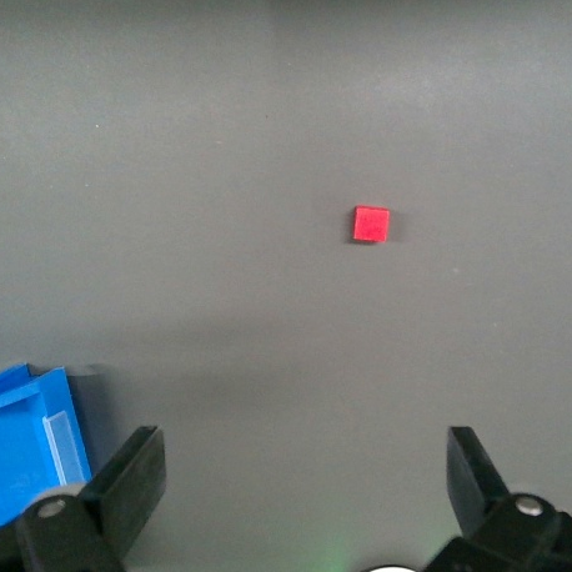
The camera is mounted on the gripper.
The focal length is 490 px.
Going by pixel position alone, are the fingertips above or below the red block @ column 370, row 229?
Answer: In the image, the fingertips are below the red block @ column 370, row 229.
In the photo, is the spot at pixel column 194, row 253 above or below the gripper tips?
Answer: In the photo, the spot at pixel column 194, row 253 is above the gripper tips.
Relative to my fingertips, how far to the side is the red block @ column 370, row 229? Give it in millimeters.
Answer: Seen from the wrist camera, the red block @ column 370, row 229 is offset from the fingertips by 64 mm to the right.
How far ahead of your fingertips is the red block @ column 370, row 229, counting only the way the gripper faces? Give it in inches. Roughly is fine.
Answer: The axial distance from the jaws to the red block @ column 370, row 229 is 16 in.
